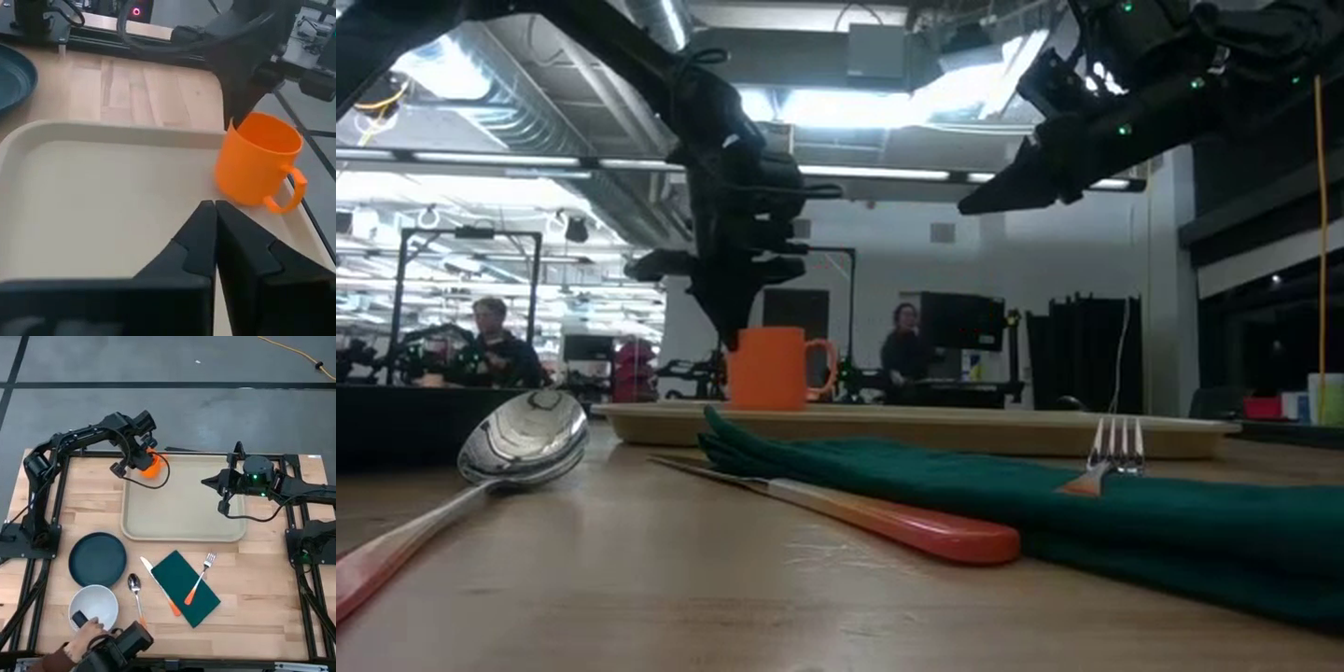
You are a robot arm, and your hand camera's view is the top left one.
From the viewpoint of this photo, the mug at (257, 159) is 32.1 centimeters away.
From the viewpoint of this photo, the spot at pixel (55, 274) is 27.5 centimeters away.
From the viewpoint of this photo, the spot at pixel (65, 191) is 34.0 centimeters away.
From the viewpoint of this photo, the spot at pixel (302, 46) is 341.9 centimeters away.
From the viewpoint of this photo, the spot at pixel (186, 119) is 49.2 centimeters away.
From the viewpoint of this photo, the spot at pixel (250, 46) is 26.8 centimeters away.
